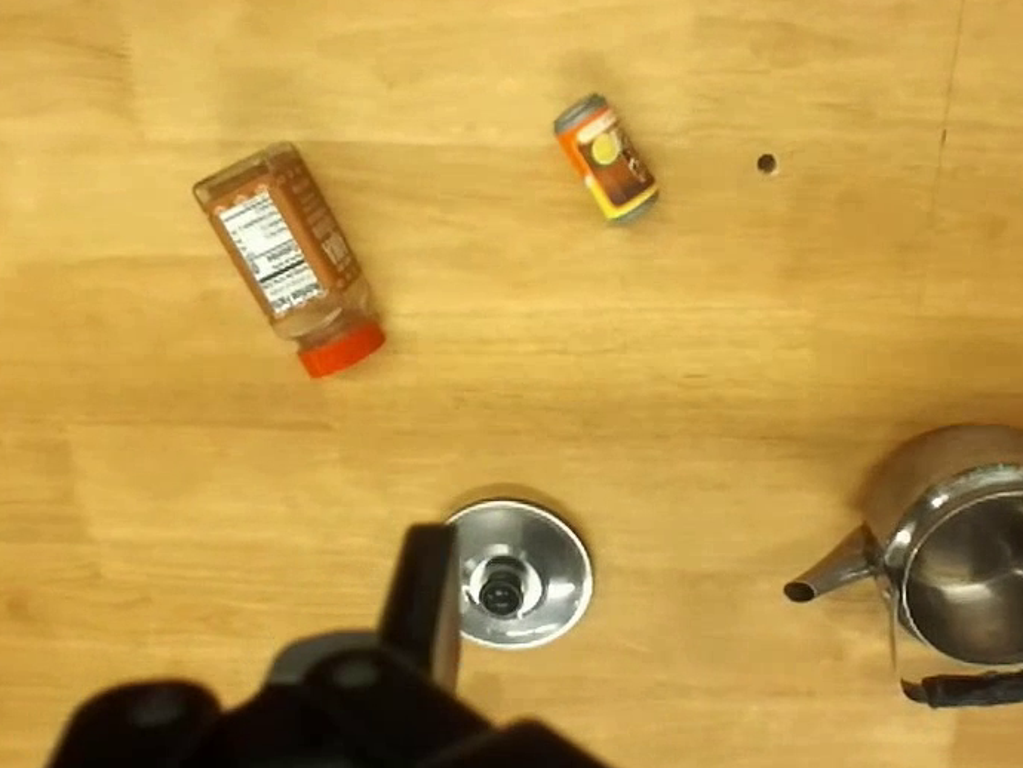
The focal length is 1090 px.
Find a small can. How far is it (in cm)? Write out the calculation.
Position in the image: (605, 157)
Opposite edges: (573, 107), (640, 208)
Size in pixels = √((640 − 573)² + (208 − 107)²) = 121 px
Physical size ≈ 5.4 cm
Depth = focal length × physical size / size in pixels = 1090 × 5.4 / 121 = 48.6 cm
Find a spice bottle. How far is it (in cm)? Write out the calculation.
Position in the image: (283, 251)
Opposite edges: (239, 161), (354, 364)
Size in pixels = √((354 − 239)² + (364 − 161)²) = 233 px
Physical size ≈ 10.8 cm
Depth = focal length × physical size / size in pixels = 1090 × 10.8 / 233 = 50.5 cm
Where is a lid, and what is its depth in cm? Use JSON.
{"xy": [540, 590], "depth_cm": 60.4}
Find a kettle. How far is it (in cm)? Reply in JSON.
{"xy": [952, 463], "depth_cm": 52.4}
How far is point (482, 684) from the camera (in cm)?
65.7
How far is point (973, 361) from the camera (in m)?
0.548
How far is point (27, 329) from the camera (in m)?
0.582
